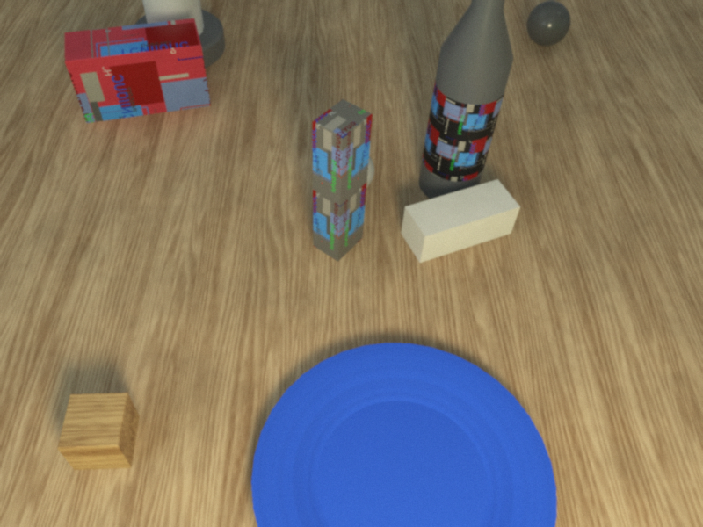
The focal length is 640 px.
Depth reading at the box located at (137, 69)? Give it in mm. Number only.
813
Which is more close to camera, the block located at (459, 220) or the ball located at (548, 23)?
block
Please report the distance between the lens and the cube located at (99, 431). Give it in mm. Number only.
531
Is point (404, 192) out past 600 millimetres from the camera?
Yes.
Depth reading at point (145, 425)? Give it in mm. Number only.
587
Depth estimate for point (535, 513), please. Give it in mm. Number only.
536
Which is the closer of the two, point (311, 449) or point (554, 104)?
point (311, 449)
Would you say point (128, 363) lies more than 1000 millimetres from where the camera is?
No.
